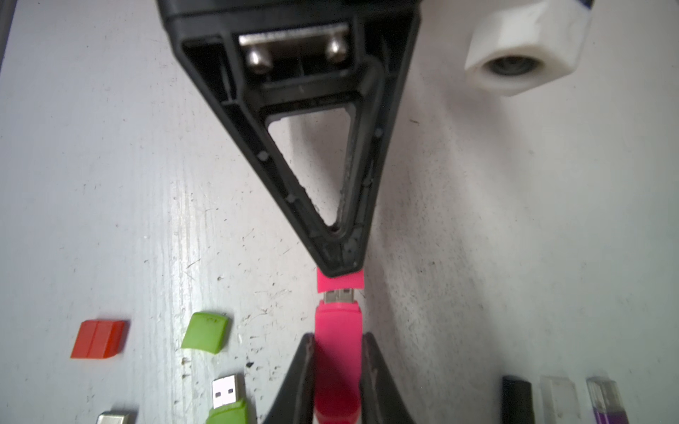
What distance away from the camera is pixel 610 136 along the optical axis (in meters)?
0.23

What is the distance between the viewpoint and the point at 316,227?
8.2 cm

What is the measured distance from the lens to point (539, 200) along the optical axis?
193 millimetres

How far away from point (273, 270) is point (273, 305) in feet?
0.06

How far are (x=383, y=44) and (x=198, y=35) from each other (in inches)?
1.80

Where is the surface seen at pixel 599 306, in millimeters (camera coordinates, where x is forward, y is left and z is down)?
(175, -193, 66)

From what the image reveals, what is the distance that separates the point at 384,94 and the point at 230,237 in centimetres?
12.4

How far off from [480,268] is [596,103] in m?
0.22

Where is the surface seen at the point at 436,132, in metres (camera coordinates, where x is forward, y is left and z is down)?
(0.197, -0.082, -0.059)

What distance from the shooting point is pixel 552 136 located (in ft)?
0.70

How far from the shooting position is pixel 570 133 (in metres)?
0.22

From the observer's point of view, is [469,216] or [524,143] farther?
[524,143]

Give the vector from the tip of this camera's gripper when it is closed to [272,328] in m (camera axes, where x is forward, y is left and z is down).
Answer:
(0.045, 0.039, 0.014)

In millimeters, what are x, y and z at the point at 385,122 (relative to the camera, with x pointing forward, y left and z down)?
(73, -15, -25)

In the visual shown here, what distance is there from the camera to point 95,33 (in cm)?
17.7

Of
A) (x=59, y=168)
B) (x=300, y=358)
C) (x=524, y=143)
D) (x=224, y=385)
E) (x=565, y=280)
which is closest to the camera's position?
(x=300, y=358)

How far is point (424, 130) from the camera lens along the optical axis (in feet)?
0.64

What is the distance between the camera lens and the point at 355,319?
9.1 cm

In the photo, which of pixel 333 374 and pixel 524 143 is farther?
pixel 524 143

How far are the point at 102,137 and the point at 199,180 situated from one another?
69 mm

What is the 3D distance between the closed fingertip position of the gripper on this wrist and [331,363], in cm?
0.7

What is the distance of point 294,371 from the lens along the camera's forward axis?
7.3 cm

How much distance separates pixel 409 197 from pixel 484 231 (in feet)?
0.20

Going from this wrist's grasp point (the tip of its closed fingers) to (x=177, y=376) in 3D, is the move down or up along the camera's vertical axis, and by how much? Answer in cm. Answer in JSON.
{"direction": "down", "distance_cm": 3.3}

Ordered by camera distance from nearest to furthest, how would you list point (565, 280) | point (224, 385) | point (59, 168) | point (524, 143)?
1. point (224, 385)
2. point (59, 168)
3. point (565, 280)
4. point (524, 143)

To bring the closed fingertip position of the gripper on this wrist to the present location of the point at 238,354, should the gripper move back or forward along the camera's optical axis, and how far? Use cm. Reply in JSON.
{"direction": "forward", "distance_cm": 3.9}

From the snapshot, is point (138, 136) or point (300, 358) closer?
point (300, 358)
